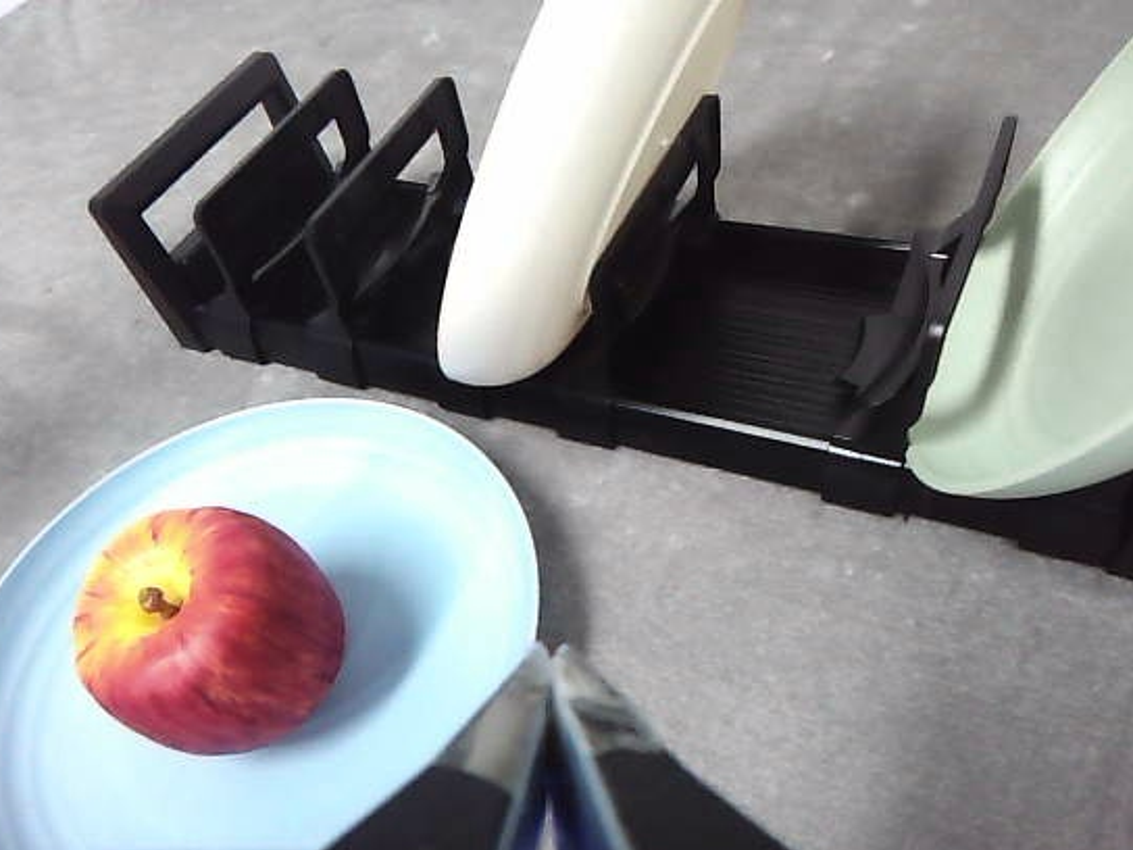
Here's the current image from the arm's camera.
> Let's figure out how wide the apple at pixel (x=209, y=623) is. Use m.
0.075 m
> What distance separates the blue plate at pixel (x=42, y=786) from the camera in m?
0.297 m
